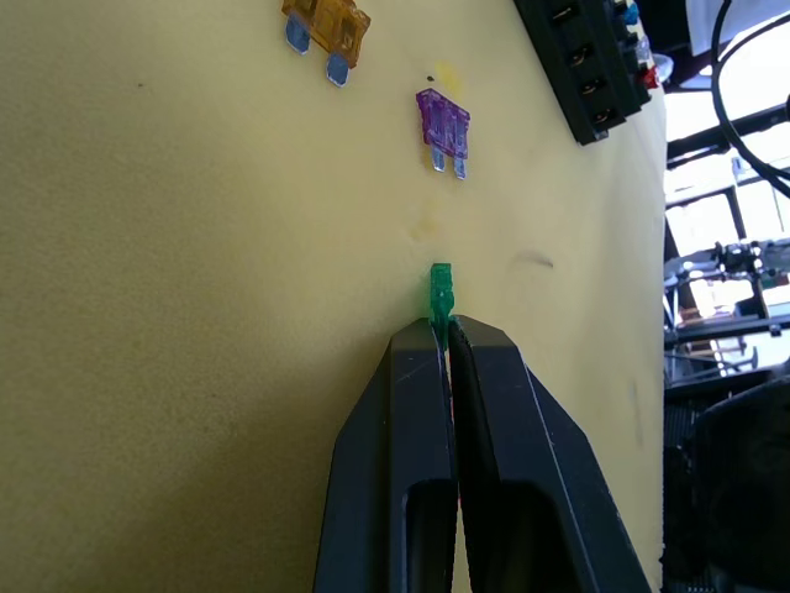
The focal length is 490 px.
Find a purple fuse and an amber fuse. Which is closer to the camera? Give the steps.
Purple fuse: at (442, 126), depth ~ 12.3 cm
Amber fuse: at (326, 27), depth ~ 9.8 cm
Comparison: 9.8 < 12.3
Closer: amber fuse
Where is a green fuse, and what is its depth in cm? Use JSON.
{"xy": [440, 292], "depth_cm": 10.3}
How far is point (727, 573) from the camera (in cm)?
22.5
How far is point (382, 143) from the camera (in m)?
0.105
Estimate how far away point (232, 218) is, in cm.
7.3
